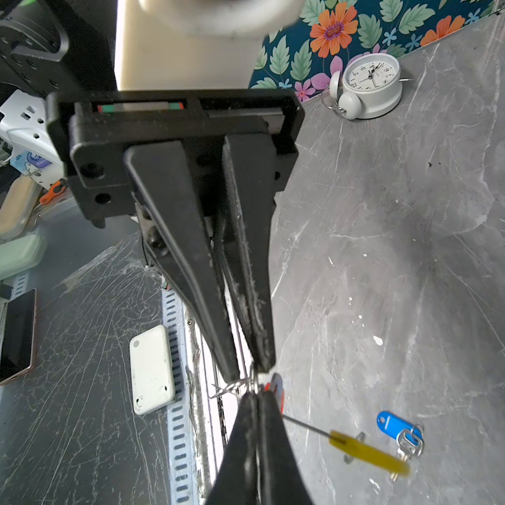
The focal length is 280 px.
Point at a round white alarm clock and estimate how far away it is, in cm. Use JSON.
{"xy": [365, 90], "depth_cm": 52.7}
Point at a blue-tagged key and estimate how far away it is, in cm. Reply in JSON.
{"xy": [393, 425], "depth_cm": 33.5}
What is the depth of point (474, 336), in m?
0.351
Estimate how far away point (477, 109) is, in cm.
49.7
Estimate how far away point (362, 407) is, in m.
0.353
